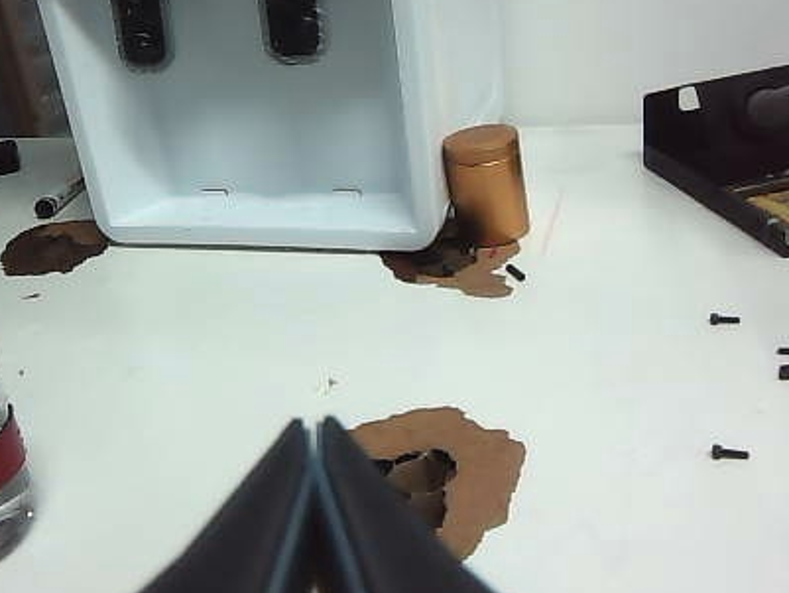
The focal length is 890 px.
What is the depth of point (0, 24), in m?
2.155
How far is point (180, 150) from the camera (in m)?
0.646
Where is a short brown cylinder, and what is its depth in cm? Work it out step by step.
Pixel: (479, 154)
Opposite edges: (478, 127), (494, 244)
Size in the image = sqrt((494 - 478)**2 + (244 - 127)**2) = 118 px
Actual size ~ 7.3 cm
Distance from the camera = focal length * actual size / size in the image = 890 * 7.3 / 118 = 55.1 cm
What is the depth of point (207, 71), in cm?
59.4
